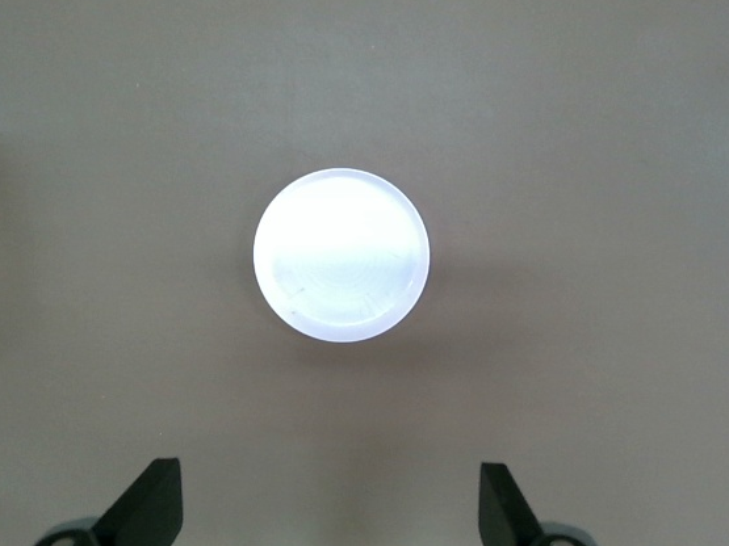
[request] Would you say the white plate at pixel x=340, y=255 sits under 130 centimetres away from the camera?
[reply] yep
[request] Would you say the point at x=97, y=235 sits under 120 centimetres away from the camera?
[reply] yep
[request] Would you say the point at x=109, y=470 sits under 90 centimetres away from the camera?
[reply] yep
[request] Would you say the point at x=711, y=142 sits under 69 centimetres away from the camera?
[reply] yep
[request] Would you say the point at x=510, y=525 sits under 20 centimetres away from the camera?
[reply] yep
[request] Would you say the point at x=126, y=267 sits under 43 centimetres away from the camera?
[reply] nope
